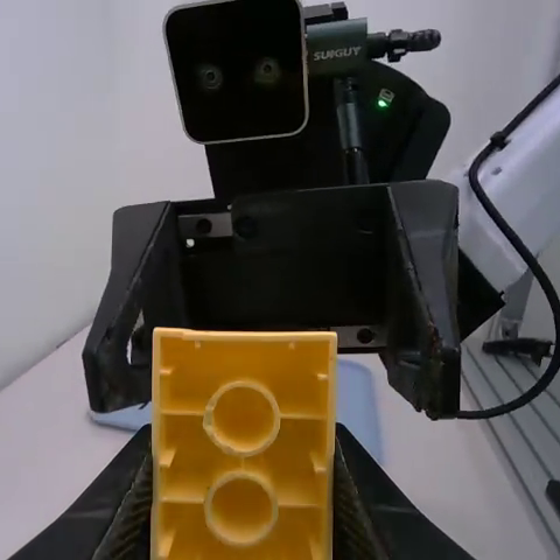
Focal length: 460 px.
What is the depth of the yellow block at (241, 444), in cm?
7.8
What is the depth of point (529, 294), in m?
0.836
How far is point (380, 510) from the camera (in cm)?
6.0
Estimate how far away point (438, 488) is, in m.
0.517
